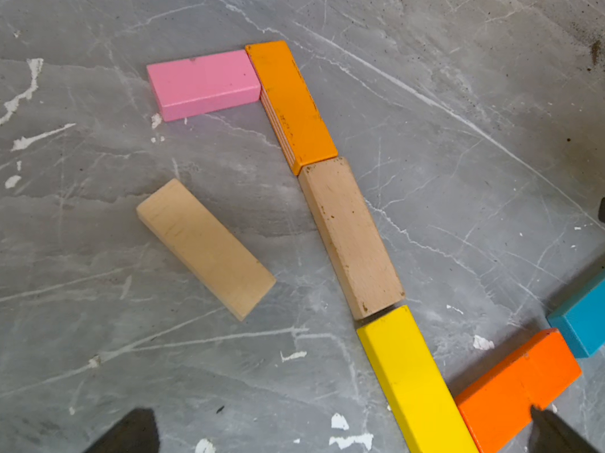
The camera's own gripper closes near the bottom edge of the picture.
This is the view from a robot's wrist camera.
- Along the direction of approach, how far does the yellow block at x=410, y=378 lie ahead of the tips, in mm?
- That'd be 80 mm.
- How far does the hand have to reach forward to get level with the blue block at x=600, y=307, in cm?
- It's 14.1 cm.
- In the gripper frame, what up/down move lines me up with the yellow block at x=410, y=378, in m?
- Shift 0.074 m down.
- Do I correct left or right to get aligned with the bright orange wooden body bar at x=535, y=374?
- Right, as far as I can tell.
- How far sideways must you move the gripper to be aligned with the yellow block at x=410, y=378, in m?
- I'd say 0.039 m right.
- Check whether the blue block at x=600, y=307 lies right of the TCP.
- Yes
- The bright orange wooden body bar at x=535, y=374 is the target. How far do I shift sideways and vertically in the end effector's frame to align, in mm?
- Go 117 mm right and 91 mm down.
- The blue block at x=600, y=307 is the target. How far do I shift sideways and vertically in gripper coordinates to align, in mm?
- It's 178 mm right and 80 mm down in the gripper's frame.
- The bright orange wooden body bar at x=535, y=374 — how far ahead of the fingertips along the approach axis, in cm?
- That'd be 9.8 cm.
